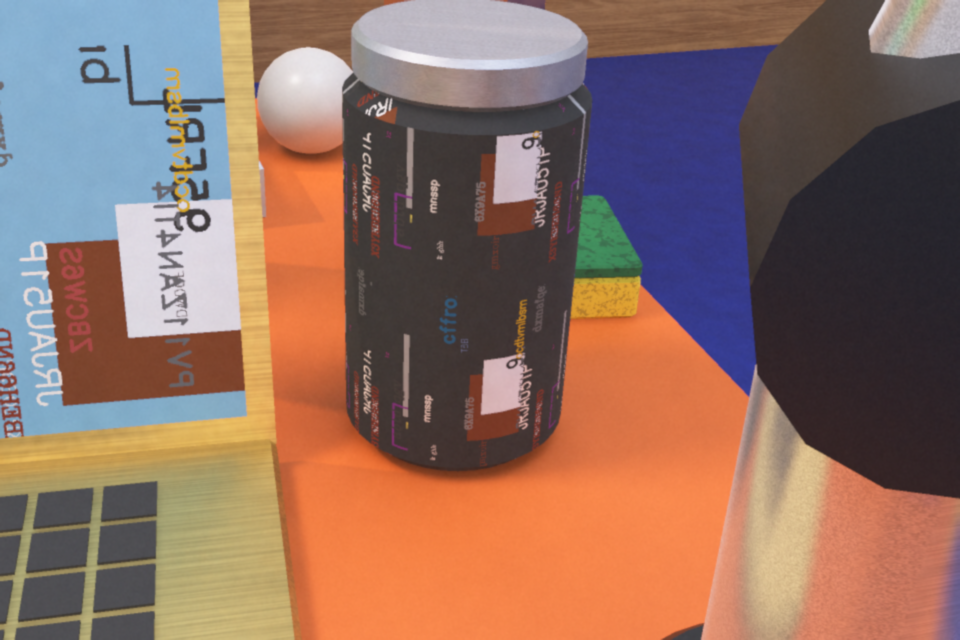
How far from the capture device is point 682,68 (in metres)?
3.498

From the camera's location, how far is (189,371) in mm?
363

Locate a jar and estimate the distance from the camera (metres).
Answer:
(461, 226), 0.333 metres

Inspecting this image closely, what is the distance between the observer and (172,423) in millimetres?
367

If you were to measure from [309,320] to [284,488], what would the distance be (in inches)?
4.37

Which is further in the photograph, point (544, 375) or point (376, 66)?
point (544, 375)

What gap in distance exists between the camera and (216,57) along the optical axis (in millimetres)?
339

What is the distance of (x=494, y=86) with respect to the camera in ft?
1.037

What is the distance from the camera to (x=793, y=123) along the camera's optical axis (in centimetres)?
17.3

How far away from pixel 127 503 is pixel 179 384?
0.138 feet

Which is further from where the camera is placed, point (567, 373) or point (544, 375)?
point (567, 373)

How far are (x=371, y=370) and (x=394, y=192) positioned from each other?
67 millimetres

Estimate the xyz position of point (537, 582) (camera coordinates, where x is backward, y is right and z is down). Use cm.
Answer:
(-34.0, 1.7, 7.9)

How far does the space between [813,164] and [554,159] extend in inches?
7.17

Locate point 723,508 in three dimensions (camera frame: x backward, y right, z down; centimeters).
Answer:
(-37.5, 8.1, 6.2)

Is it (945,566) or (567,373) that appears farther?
(567,373)

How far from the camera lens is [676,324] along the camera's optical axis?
48.1 centimetres

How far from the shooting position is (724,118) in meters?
3.112
